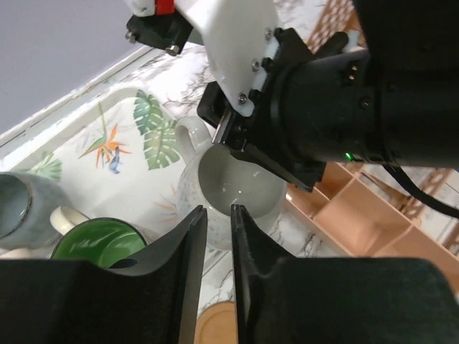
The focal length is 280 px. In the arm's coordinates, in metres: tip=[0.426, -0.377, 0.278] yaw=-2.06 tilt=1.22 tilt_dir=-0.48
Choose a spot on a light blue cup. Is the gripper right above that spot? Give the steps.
Light blue cup: pixel (29, 196)
Where the gripper would land: (223, 231)
Offset right in the image ≈ -0.225 m
Offset up in the image ≈ 0.052 m
Image right, in the arm's axes = (cos(yaw), sin(yaw)) = (cos(-2.06), sin(-2.06)) = (-0.470, -0.883)
Image up, in the arm's axes = (-sin(yaw), cos(yaw)) = (0.883, -0.470)
Move = offset right · image right + offset up · image up = -0.225 · (-0.470, -0.883) + 0.052 · (0.883, -0.470) = (0.152, 0.174) m
Target = tip + move = (0.426, -0.377) + (0.152, 0.174) = (0.578, -0.203) m
Distance to move = √(0.152² + 0.174²) = 0.231 m
Lined up (within 0.02 m)? 0.231 ≥ 0.02, so no
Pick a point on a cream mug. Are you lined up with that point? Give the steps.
Cream mug: pixel (204, 173)
Where the gripper would land: (223, 231)
Offset right in the image ≈ -0.016 m
Offset up in the image ≈ 0.047 m
Image right, in the arm's axes = (cos(yaw), sin(yaw)) = (cos(-2.06), sin(-2.06)) = (-0.470, -0.883)
Image up, in the arm's axes = (-sin(yaw), cos(yaw)) = (0.883, -0.470)
Move = offset right · image right + offset up · image up = -0.016 · (-0.470, -0.883) + 0.047 · (0.883, -0.470) = (0.049, -0.008) m
Target = tip + move = (0.426, -0.377) + (0.049, -0.008) = (0.475, -0.385) m
Distance to move = √(0.049² + (-0.008)²) = 0.050 m
Lined up (within 0.02 m)? 0.050 ≥ 0.02, so no
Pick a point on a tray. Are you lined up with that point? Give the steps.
Tray: pixel (113, 158)
Where the gripper would land: (223, 231)
Offset right in the image ≈ -0.175 m
Offset up in the image ≈ 0.138 m
Image right, in the arm's axes = (cos(yaw), sin(yaw)) = (cos(-2.06), sin(-2.06)) = (-0.470, -0.883)
Image up, in the arm's axes = (-sin(yaw), cos(yaw)) = (0.883, -0.470)
Move = offset right · image right + offset up · image up = -0.175 · (-0.470, -0.883) + 0.138 · (0.883, -0.470) = (0.204, 0.090) m
Target = tip + move = (0.426, -0.377) + (0.204, 0.090) = (0.630, -0.287) m
Distance to move = √(0.204² + 0.090²) = 0.223 m
Lined up (within 0.02 m)? 0.223 ≥ 0.02, so no
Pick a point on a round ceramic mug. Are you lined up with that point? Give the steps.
Round ceramic mug: pixel (102, 241)
Where the gripper would land: (223, 231)
Offset right in the image ≈ -0.160 m
Offset up in the image ≈ 0.009 m (as if seen from straight overhead; perspective puts the point's pixel below the landing spot)
Image right, in the arm's axes = (cos(yaw), sin(yaw)) = (cos(-2.06), sin(-2.06)) = (-0.470, -0.883)
Image up, in the arm's axes = (-sin(yaw), cos(yaw)) = (0.883, -0.470)
Move = offset right · image right + offset up · image up = -0.160 · (-0.470, -0.883) + 0.009 · (0.883, -0.470) = (0.083, 0.137) m
Target = tip + move = (0.426, -0.377) + (0.083, 0.137) = (0.509, -0.240) m
Distance to move = √(0.083² + 0.137²) = 0.160 m
Lined up (within 0.02 m)? 0.160 ≥ 0.02, so no
